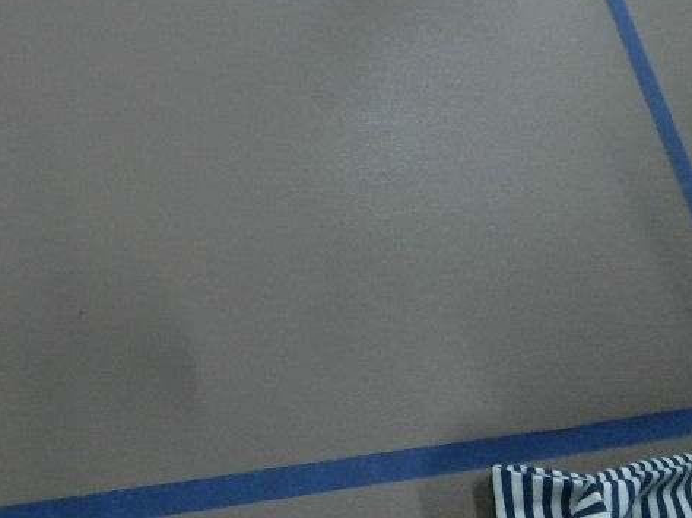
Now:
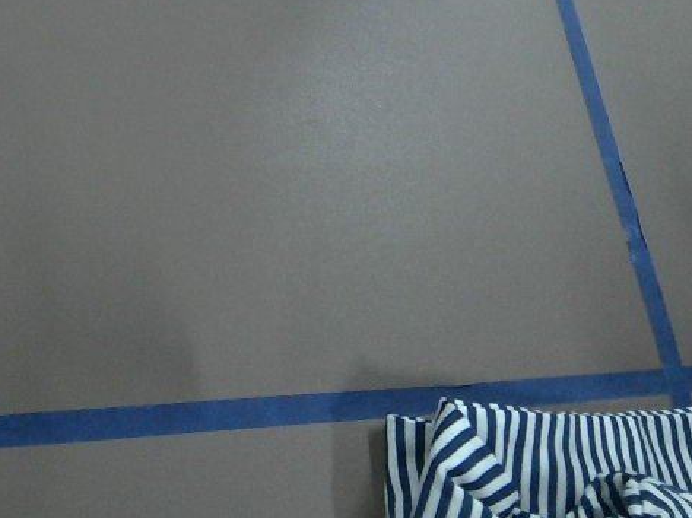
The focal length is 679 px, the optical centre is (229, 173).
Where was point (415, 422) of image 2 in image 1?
[521, 474]
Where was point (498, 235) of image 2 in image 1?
[583, 272]
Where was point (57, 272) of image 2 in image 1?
[154, 344]
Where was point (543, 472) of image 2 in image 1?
[652, 514]
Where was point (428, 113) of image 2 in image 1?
[500, 152]
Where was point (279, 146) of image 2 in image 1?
[356, 200]
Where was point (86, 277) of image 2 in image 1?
[182, 347]
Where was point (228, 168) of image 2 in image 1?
[308, 226]
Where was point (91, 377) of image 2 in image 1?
[196, 446]
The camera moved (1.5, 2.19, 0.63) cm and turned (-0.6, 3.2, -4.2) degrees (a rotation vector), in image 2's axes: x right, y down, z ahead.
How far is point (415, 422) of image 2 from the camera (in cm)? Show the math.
Same point in image 1: (521, 474)
Lens distortion: small
Corrected for the turn = (521, 474) rotated by (0.6, -3.2, 4.2) degrees = (454, 478)
Disparity in y = 478 - 422 = 56 px
Pixels from centre = 478 - 173 = 305 px
Depth = (focal length * move down - pixels from centre * move ahead) / disparity = (679 * 2.19 - 305 * 0.63) / 56 = (1487.01 - 192.15) / 56 = 1294.86 / 56 = 23.1 cm
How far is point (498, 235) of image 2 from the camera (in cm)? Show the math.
Same point in image 1: (583, 272)
Lens distortion: small
Corrected for the turn = (583, 272) rotated by (0.6, -3.2, 4.2) degrees = (528, 286)
Disparity in y = 286 - 235 = 51 px
Pixels from centre = 286 - 173 = 113 px
Depth = (focal length * move down - pixels from centre * move ahead) / disparity = (679 * 2.19 - 113 * 0.63) / 51 = (1487.01 - 71.19) / 51 = 1415.82 / 51 = 27.8 cm
